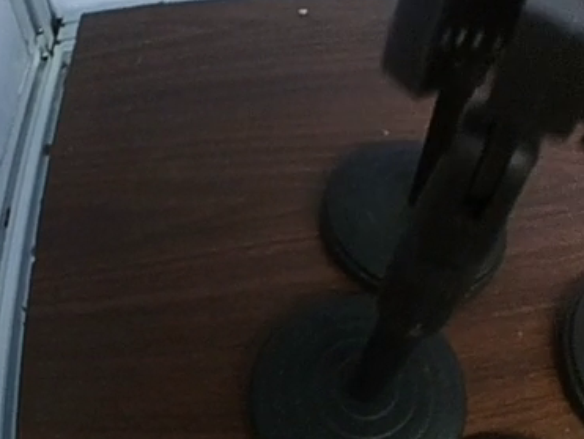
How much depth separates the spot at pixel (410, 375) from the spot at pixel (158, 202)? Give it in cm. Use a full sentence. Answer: Depth-wise, the spot at pixel (158, 202) exceeds the spot at pixel (410, 375) by 7.6 cm.
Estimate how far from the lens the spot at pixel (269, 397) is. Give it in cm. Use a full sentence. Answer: The camera depth at the spot at pixel (269, 397) is 23.8 cm.
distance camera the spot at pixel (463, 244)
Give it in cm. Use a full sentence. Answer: Looking through the camera, the spot at pixel (463, 244) is about 11.7 cm away.
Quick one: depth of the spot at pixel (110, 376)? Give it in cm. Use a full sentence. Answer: The camera sees the spot at pixel (110, 376) at a depth of 25.3 cm.
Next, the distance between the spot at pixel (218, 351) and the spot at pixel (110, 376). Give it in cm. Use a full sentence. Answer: As the crow flies, the spot at pixel (218, 351) to the spot at pixel (110, 376) is 5.7 cm.
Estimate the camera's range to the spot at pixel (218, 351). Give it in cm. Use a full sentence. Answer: The spot at pixel (218, 351) sits 26.5 cm from the camera.
